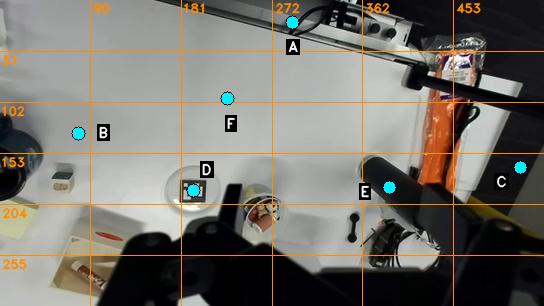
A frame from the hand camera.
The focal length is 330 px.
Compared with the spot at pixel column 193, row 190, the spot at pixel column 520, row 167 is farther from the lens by 1598 mm.
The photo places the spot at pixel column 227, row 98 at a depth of 668 mm.
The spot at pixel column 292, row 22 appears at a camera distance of 670 mm.
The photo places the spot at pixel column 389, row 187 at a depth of 693 mm.
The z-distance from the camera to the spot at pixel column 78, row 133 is 626 mm.
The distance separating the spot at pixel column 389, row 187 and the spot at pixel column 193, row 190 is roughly 416 mm.
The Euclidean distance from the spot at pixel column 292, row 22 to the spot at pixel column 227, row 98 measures 202 mm.
